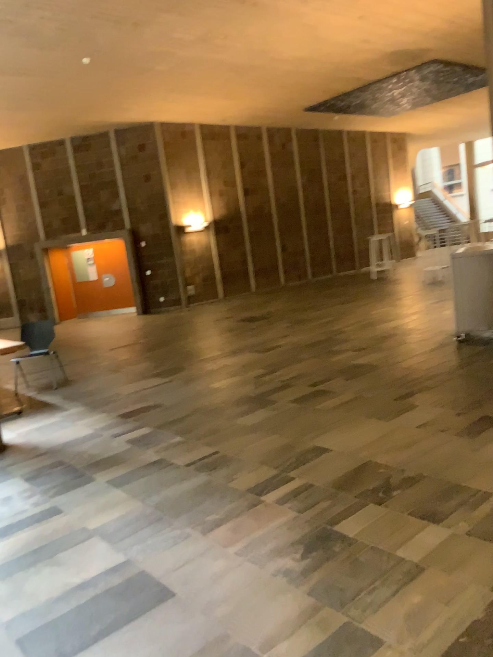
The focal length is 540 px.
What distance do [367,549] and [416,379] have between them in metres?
2.67

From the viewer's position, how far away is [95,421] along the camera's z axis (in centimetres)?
488

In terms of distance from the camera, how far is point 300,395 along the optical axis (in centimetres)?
488

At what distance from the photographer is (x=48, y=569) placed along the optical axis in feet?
8.70

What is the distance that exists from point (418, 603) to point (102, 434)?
3.07 metres

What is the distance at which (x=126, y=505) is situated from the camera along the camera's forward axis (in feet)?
10.6

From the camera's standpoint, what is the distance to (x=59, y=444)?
438cm

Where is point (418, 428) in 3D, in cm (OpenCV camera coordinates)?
(120, 71, 381)

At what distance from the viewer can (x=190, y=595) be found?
230 centimetres

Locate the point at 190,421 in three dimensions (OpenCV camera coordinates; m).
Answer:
(-0.49, 0.80, 4.62)

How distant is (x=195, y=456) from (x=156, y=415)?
1130 mm

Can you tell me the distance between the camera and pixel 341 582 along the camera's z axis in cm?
225

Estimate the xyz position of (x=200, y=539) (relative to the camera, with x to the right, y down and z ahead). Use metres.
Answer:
(-0.24, 1.07, 2.74)

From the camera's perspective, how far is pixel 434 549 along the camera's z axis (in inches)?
94.1

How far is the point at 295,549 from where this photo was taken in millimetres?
2533

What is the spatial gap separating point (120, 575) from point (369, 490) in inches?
54.2

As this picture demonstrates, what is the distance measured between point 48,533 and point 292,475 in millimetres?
1434
